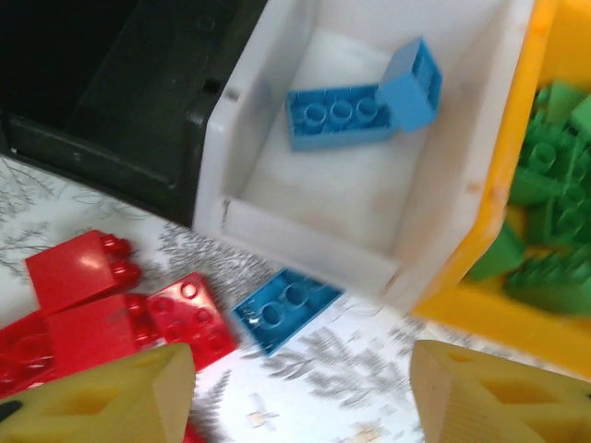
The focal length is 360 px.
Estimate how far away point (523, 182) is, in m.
0.200
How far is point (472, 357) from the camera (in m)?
0.078
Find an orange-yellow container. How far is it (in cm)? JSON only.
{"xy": [511, 138], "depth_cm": 15.7}
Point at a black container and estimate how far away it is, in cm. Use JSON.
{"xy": [138, 101], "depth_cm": 23.4}
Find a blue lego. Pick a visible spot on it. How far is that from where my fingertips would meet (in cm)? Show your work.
Where the fingertips would meet: at (302, 358), depth ~ 9.3 cm
Blue lego: at (286, 309), depth ~ 19.4 cm
Ahead = object depth - fingertip depth = 19.4 - 9.3 = 10.1 cm
Right of the fingertips ~ -0.7 cm
Down from the fingertips ~ 1.2 cm
Distance = sqrt(ahead**2 + right**2 + down**2) = sqrt(10.1**2 + (-0.7)**2 + 1.2**2) = 10.2 cm
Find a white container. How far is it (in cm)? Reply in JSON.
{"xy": [305, 242], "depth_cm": 17.8}
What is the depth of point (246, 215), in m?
0.177
